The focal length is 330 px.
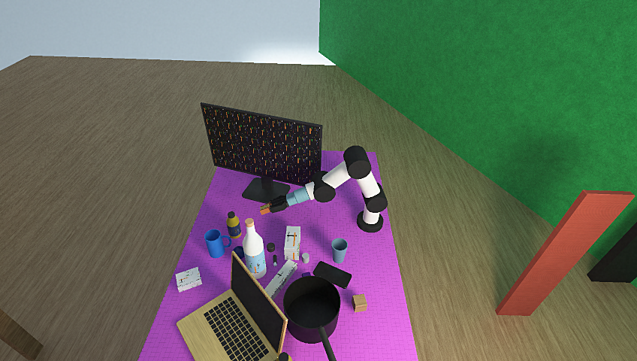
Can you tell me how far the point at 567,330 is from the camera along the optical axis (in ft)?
6.578

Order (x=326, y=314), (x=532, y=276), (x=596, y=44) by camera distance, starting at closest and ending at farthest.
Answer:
(x=326, y=314) → (x=532, y=276) → (x=596, y=44)

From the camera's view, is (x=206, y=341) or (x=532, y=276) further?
(x=532, y=276)

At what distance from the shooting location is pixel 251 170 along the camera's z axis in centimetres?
165.9

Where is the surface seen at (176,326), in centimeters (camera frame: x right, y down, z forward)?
(-50.2, 51.6, 115.9)

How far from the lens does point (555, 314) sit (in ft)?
6.831

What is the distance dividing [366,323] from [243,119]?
38.95 inches

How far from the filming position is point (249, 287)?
44.50 inches

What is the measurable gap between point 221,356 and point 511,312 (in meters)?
1.822

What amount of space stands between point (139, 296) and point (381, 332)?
1.677 meters

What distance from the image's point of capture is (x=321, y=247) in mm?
1459

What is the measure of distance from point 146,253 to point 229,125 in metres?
1.416

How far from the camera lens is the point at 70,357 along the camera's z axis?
1.812 meters

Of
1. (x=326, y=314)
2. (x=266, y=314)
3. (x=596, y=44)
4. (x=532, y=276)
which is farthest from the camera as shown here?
(x=596, y=44)

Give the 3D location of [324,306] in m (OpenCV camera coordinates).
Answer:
(0.024, 0.477, 1.238)

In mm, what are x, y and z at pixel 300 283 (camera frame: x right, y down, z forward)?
(-69, 382, 1218)

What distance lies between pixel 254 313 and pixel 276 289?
0.414 ft

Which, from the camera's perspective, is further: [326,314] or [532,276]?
[532,276]

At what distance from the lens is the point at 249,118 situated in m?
1.460

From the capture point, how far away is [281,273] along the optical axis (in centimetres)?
130.6

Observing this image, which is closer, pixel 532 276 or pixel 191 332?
pixel 191 332

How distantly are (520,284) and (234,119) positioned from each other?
70.35 inches

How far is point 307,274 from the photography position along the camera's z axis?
132.4cm
